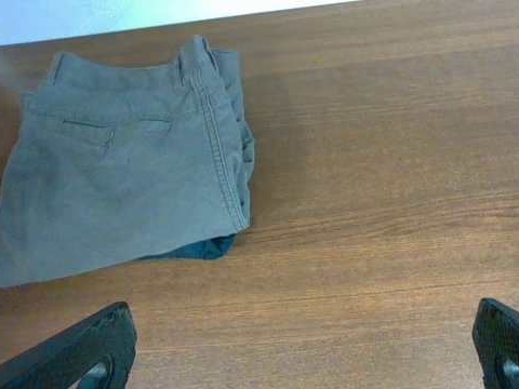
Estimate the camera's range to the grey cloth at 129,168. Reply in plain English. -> Depth: 352 mm.
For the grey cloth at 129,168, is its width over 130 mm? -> yes
